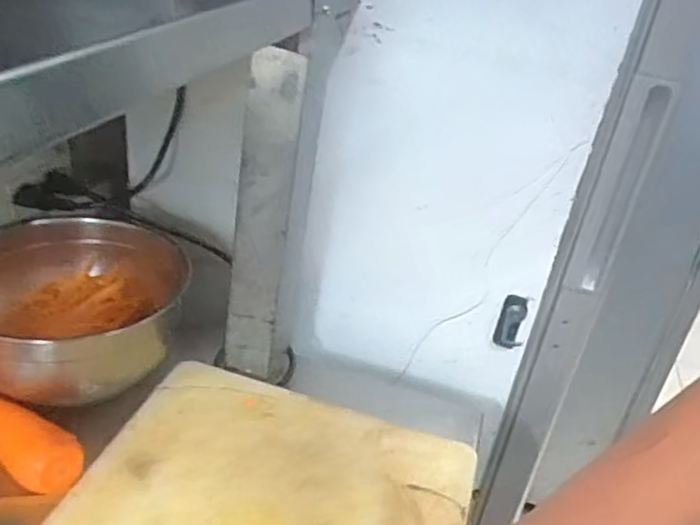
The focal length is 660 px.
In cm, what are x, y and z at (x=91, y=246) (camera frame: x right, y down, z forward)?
(-27.4, -1.7, 70.3)

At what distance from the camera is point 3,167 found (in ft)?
2.091

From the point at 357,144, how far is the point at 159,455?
34.7 centimetres

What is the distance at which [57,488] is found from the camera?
52.6 cm

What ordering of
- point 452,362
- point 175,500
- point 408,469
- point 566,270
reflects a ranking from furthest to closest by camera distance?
point 452,362
point 566,270
point 408,469
point 175,500

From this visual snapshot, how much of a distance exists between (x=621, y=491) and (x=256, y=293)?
0.385m

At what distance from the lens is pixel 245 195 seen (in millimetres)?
572

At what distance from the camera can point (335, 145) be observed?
665mm

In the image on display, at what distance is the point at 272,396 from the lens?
0.638 metres

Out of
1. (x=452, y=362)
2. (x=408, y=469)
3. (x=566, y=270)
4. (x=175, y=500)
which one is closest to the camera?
(x=175, y=500)

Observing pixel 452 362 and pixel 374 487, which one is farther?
pixel 452 362

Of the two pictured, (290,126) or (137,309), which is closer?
(290,126)

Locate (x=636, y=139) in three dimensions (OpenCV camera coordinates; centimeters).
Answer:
(25.3, -10.9, 57.2)

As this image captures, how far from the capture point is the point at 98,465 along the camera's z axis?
0.534 metres

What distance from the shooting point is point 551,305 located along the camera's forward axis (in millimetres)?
671

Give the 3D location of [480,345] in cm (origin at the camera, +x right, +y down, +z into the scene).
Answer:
(14.7, 9.4, 73.5)

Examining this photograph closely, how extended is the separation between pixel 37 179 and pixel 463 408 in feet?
1.658

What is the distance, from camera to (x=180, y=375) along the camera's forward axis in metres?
0.644

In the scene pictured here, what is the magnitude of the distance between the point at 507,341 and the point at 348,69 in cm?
33.1

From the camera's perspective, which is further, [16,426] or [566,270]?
[566,270]

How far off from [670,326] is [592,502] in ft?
3.732

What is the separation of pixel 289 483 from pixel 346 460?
0.179 ft

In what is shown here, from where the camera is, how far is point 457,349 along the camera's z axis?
2.431 ft
